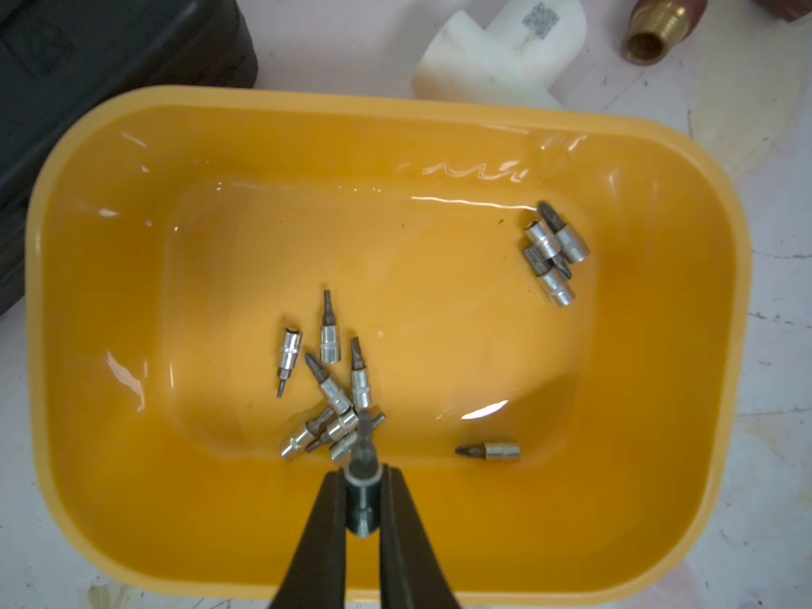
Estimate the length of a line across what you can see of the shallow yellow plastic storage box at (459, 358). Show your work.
Real span ≈ 24.4 cm
Edge pixels: (27, 330), (739, 377)
Span in pixels = sqrt((739 - 27)^2 + (377 - 330)^2) = 714 px
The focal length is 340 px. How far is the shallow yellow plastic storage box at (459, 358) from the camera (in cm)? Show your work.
Distance = focal length * real span / span in pixels = 340 * 24.4 / 714 = 11.6 cm
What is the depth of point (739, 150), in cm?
17.9
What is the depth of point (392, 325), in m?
0.179
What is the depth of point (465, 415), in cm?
18.4
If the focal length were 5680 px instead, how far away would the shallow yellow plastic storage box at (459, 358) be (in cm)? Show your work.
Distance = focal length * real span / span in pixels = 5680 * 24.4 / 714 = 194.1 cm
